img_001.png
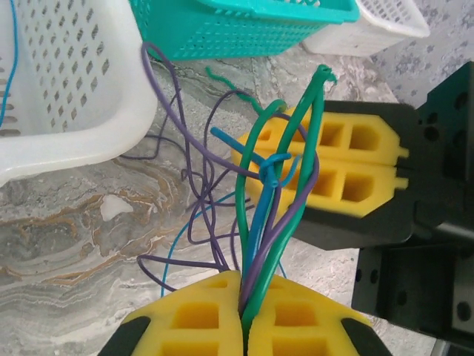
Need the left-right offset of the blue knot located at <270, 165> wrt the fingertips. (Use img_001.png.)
Right: 0.7 centimetres.
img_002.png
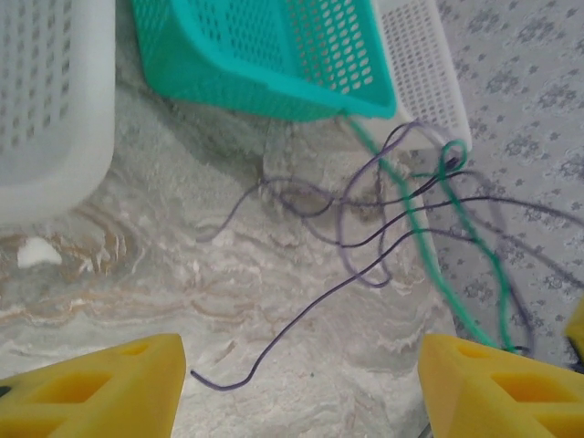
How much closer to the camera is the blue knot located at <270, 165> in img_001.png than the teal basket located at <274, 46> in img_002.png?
33.7 centimetres.
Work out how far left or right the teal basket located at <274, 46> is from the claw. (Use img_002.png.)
Left: 3.2 centimetres.
